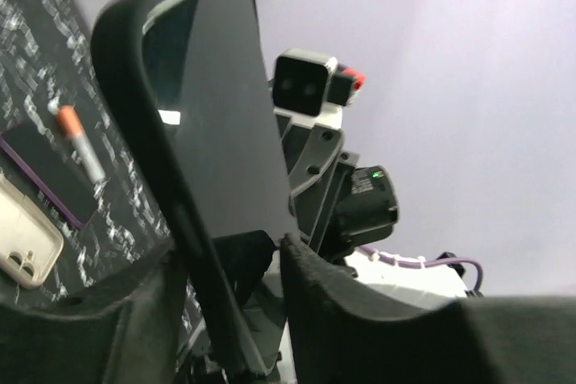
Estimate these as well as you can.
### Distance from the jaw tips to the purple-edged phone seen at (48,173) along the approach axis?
21.9 cm

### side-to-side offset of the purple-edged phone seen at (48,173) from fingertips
23.7 cm to the left

